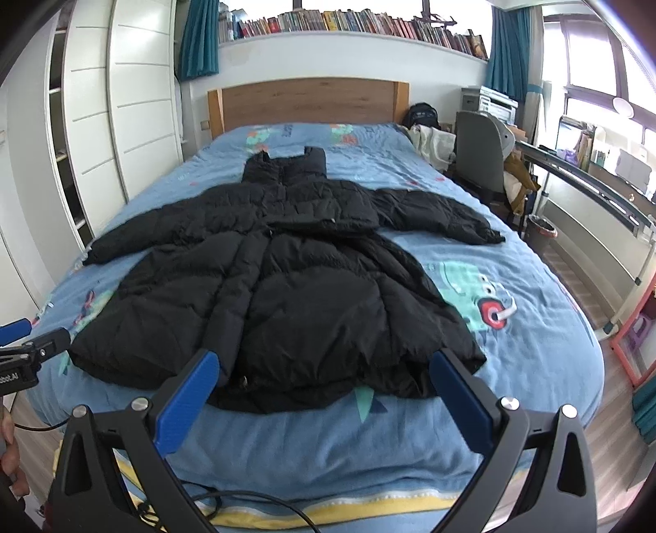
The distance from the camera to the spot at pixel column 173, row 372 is 24.7cm.
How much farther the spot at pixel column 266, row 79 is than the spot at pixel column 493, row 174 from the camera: 37.6cm.
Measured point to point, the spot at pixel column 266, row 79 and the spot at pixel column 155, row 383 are 210.4cm apart.
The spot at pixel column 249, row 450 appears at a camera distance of 22.9cm.
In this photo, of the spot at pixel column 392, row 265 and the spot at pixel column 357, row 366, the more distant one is the spot at pixel column 392, row 265.
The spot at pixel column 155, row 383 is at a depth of 26.1cm.
